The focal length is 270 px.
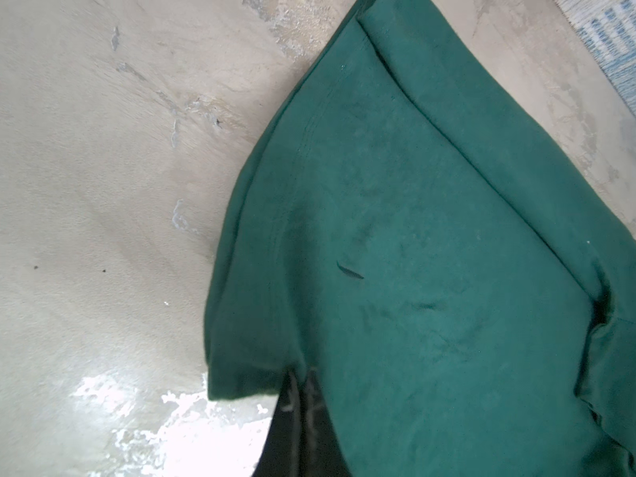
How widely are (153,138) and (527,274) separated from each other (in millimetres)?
338

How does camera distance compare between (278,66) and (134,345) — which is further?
(278,66)

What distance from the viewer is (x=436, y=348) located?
221mm

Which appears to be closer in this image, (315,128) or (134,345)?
(134,345)

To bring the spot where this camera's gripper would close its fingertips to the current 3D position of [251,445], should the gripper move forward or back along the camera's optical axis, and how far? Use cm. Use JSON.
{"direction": "forward", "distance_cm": 7.2}

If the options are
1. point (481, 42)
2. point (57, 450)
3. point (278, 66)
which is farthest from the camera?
point (481, 42)

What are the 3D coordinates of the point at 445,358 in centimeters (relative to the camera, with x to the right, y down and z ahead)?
(10.1, 8.9, 22.4)

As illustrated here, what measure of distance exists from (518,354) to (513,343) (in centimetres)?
1.1

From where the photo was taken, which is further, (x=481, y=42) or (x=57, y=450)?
(x=481, y=42)

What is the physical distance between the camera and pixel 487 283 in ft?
0.821

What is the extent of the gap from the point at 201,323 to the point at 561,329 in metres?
0.343

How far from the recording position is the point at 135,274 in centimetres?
14.9

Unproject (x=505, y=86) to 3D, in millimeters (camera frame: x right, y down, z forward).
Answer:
(201, -154, 300)

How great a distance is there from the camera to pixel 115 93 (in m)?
0.151

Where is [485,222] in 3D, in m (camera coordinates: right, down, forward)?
(0.151, -0.015, 0.255)

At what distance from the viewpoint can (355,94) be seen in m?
0.211

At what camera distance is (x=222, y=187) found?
17.2 centimetres

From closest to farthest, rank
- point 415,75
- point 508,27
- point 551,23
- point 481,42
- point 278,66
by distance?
1. point 278,66
2. point 415,75
3. point 481,42
4. point 508,27
5. point 551,23

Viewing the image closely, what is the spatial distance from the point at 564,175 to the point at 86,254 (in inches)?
15.83

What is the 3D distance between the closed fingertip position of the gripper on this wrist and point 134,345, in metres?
0.110

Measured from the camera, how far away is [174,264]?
158 mm

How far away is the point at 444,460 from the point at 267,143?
0.259 m

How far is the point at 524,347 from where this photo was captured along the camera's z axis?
26.5cm

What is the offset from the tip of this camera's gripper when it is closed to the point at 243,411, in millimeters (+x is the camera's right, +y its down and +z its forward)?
(-39, 53, 72)

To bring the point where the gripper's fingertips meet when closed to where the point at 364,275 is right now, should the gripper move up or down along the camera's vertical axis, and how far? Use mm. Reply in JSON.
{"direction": "up", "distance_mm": 23}

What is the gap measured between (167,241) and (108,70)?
0.104 metres

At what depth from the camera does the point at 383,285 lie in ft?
0.668
